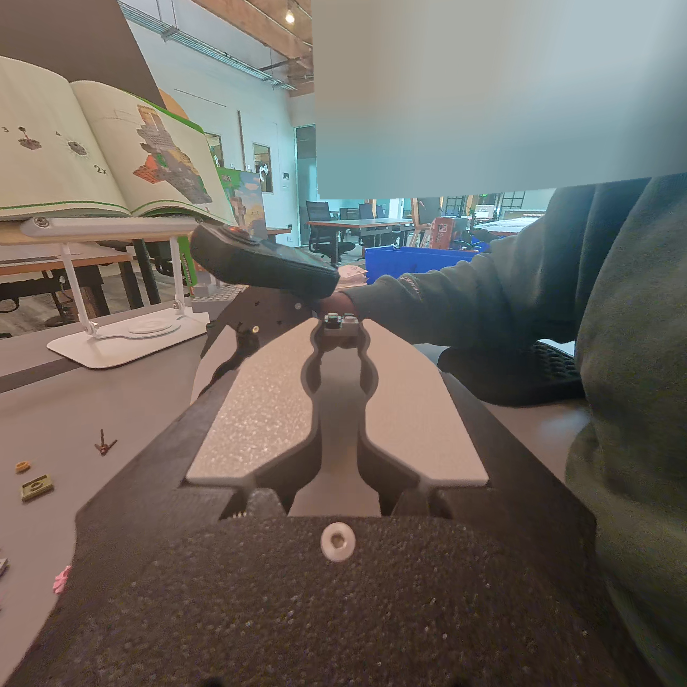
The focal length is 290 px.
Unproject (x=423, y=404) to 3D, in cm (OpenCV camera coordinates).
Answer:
(2.3, 1.7, 8.2)

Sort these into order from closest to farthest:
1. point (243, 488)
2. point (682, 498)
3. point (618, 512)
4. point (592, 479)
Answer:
point (243, 488) < point (682, 498) < point (618, 512) < point (592, 479)

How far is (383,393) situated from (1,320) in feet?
12.368

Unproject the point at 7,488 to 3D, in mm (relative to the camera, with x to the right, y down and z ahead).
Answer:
(-246, 106, 211)

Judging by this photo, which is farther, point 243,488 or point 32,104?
point 32,104

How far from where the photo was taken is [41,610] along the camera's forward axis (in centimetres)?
14.8

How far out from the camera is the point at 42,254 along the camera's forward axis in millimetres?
1367

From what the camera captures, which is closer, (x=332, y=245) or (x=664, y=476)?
(x=664, y=476)

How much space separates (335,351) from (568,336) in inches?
11.48

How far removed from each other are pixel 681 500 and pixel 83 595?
0.783ft

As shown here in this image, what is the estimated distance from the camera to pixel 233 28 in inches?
169.23

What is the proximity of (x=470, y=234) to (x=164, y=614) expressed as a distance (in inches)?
55.47

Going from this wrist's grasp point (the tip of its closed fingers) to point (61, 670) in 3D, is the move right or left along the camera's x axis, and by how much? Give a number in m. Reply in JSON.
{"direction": "left", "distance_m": 0.034}

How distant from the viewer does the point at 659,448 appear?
6.21 inches

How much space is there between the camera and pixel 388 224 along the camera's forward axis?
12.698 ft

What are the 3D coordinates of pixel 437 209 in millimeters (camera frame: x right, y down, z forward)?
(410, -587, 1262)

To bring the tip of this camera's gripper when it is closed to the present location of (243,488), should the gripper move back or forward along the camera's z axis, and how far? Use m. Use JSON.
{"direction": "back", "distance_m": 0.082}

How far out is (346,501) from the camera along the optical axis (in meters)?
0.207

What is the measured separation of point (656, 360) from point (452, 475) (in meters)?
0.169

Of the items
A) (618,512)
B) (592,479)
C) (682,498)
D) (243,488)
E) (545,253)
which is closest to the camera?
(243,488)

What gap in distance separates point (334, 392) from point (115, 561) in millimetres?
283

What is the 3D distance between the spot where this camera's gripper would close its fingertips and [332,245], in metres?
3.733

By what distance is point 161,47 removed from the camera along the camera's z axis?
3.773m

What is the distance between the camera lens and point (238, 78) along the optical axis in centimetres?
471.4

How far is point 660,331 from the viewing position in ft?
0.501

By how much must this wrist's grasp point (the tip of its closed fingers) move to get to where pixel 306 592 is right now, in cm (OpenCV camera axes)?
(-0.4, 4.7, -10.0)

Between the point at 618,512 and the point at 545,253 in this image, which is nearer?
the point at 618,512
